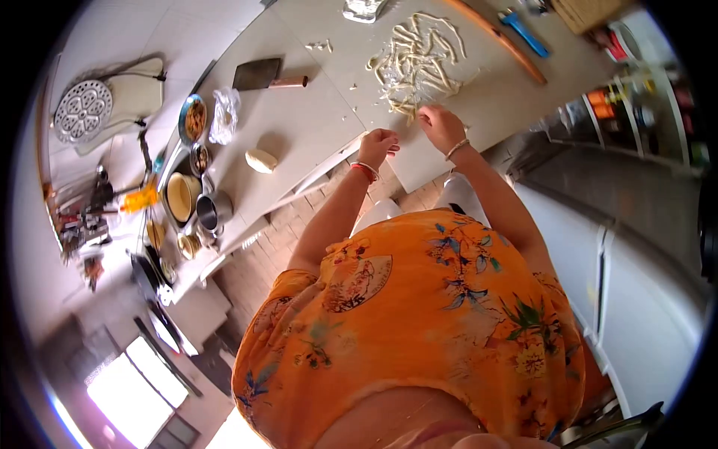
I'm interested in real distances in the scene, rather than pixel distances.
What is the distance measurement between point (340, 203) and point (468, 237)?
249 mm

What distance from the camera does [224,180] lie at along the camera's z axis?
707 millimetres

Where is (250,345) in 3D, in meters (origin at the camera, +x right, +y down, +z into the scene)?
(-0.118, 0.122, 0.191)

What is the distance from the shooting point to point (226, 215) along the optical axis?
73.8 centimetres

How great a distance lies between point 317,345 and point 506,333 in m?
0.18

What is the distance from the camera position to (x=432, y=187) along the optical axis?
124.7cm

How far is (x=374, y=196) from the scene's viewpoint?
1305mm

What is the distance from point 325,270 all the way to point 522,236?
302 mm

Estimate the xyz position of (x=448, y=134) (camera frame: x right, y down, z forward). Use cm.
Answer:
(15.1, -16.9, 38.0)

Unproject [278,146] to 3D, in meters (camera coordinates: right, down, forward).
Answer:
(-0.253, -0.231, 0.608)

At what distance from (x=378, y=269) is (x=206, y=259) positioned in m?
0.99

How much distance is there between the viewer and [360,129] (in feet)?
1.77

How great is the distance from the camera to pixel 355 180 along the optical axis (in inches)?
16.88

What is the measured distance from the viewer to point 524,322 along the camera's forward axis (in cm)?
17.3

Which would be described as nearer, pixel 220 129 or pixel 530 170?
pixel 220 129

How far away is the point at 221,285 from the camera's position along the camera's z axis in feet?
7.58

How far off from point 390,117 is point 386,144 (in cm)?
11.0

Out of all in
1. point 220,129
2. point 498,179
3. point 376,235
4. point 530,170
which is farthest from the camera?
point 530,170

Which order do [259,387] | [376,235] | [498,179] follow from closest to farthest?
1. [259,387]
2. [376,235]
3. [498,179]

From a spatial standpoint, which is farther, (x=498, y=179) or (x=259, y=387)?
(x=498, y=179)

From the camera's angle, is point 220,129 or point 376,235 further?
point 220,129

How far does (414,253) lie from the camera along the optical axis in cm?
24.4

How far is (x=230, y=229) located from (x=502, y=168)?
136.5 centimetres
